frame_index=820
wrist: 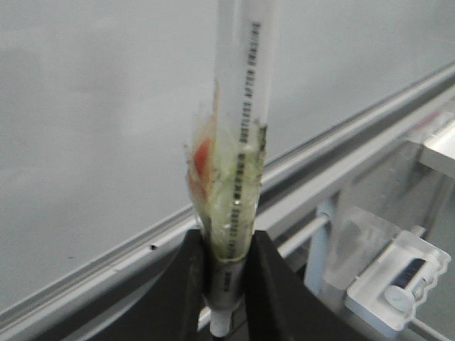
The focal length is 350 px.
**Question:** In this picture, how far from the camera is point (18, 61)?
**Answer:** 10.2 cm

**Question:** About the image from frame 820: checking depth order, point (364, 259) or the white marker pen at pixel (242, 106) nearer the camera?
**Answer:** the white marker pen at pixel (242, 106)

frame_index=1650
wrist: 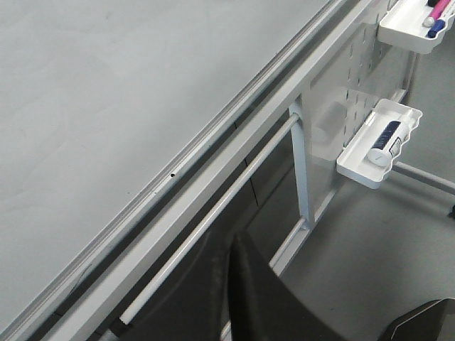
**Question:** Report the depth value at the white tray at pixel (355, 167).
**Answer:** 64.1 cm

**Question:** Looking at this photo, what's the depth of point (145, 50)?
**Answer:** 21.4 cm

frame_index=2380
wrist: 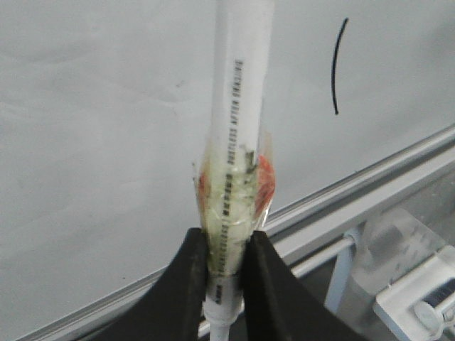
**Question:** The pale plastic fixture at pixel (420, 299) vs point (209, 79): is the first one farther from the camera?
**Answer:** yes

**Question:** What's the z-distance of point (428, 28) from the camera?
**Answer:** 22.9 cm

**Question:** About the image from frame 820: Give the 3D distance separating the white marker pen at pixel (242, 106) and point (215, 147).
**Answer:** 1.3 cm

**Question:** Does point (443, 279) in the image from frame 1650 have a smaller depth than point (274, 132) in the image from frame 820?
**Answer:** no

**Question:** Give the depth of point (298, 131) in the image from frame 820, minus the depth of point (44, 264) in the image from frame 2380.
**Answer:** 6.8 cm

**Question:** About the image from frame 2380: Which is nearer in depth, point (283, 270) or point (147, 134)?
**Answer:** point (283, 270)

